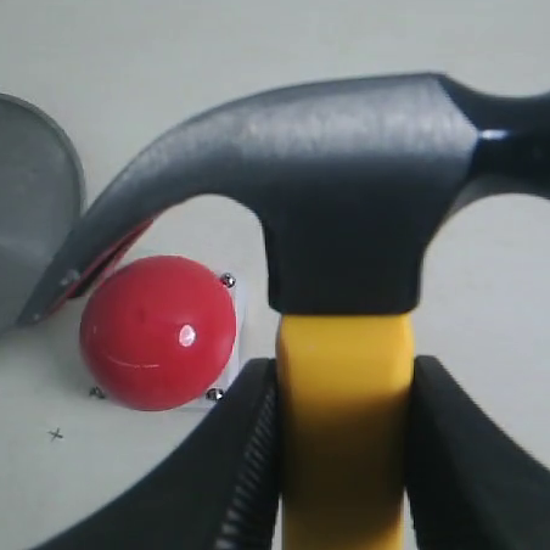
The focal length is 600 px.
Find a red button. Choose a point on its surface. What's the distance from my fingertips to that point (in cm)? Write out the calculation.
Where the fingertips would meet: at (344, 403), depth: about 12.0 cm
Red button: at (157, 331), depth: about 33.6 cm
Forward = object depth - fingertip depth = 33.6 - 12.0 = 21.6 cm
Right of the fingertips: about -10.1 cm
Down from the fingertips: about 2.0 cm
Total distance = sqrt(forward^2 + right^2 + down^2) = sqrt(21.6^2 + (-10.1)^2 + 2.0^2) = 23.9 cm
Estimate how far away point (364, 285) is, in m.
0.099
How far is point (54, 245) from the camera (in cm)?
43.5
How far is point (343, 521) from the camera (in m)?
0.109
